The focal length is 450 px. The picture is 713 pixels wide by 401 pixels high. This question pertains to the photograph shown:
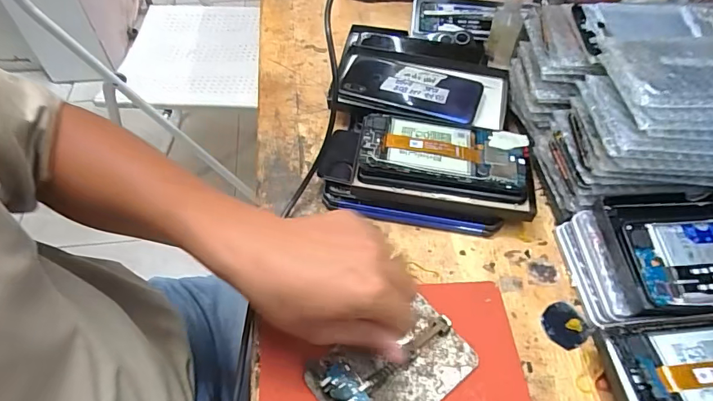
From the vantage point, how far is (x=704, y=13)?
0.422m

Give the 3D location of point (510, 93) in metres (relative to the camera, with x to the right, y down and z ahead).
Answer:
(0.175, -0.121, 0.515)

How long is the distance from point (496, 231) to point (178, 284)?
40.7 cm

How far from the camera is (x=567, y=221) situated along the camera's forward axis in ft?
1.402

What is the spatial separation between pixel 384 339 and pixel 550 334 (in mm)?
157

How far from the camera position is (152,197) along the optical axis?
0.327 metres

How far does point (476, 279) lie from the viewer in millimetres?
405

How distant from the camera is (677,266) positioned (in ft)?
1.178

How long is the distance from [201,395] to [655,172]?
470 millimetres

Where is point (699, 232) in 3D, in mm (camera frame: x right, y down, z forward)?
(280, 26, 371)

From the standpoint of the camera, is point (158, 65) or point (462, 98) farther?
point (158, 65)

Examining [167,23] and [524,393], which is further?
[167,23]

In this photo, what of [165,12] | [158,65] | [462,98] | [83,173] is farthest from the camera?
[165,12]

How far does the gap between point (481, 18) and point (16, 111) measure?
20.87 inches

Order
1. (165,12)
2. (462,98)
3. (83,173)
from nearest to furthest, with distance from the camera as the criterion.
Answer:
(83,173) → (462,98) → (165,12)

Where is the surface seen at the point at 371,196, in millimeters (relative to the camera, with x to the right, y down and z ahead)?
(14, -4, 428)

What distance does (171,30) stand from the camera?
41.51 inches

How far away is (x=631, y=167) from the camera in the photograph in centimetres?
36.3

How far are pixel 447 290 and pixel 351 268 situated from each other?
133 mm

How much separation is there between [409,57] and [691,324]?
0.379 m

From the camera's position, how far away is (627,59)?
36.5 centimetres

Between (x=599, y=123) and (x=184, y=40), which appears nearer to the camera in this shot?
(x=599, y=123)

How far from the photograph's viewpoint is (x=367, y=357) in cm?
35.0
